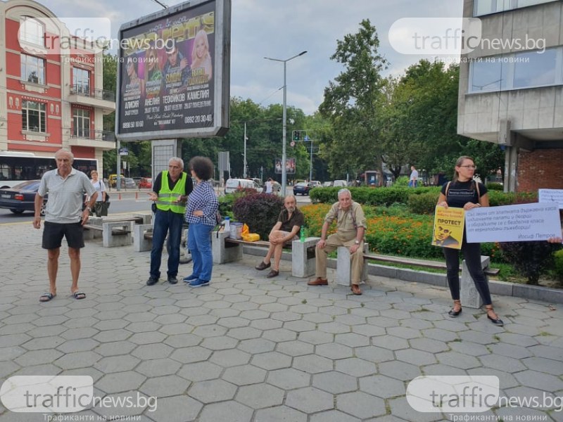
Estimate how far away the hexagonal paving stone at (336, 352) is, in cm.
381.4
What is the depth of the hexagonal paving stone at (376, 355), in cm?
376.6
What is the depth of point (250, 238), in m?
7.62
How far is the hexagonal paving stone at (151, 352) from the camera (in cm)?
373.2
